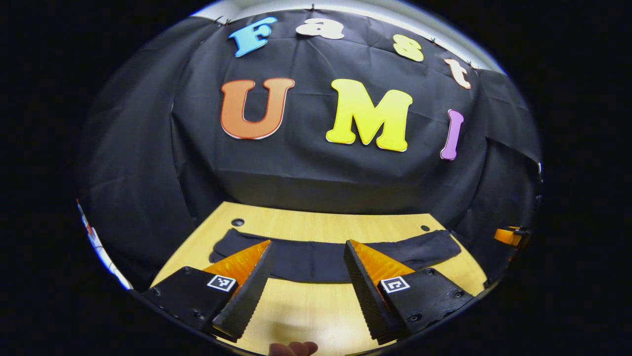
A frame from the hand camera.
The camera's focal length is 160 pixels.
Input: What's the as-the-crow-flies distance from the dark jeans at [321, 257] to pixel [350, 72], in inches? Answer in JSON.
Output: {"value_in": 28.9}
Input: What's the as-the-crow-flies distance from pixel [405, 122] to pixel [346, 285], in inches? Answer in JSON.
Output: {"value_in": 26.8}
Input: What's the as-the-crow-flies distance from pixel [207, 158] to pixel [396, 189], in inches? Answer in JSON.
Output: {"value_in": 33.8}
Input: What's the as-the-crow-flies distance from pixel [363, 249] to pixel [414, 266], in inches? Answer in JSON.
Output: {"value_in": 18.1}
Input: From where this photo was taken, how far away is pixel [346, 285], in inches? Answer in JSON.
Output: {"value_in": 12.6}
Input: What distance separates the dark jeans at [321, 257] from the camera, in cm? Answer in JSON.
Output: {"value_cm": 41.0}
